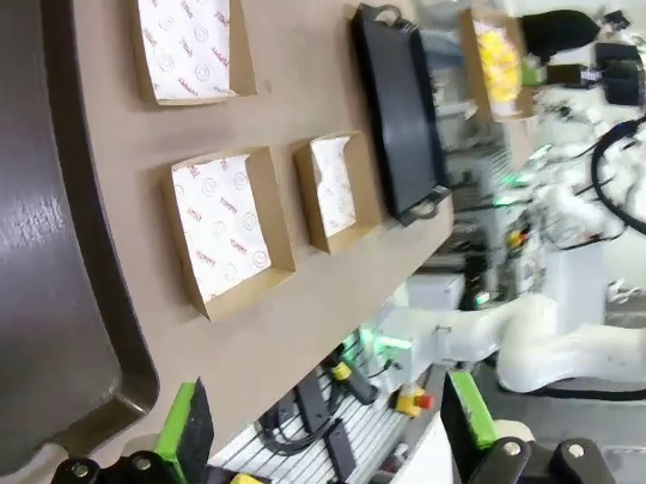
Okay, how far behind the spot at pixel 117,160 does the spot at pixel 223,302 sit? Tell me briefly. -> Just about 8.0 cm.
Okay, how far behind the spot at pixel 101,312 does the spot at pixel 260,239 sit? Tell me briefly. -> Just about 15.9 cm.
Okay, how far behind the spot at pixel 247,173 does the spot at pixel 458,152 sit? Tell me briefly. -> Just about 207.7 cm.
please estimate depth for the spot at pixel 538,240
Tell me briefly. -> Around 269.7 cm.
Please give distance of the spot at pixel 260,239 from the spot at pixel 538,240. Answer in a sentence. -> The distance is about 270.6 cm.
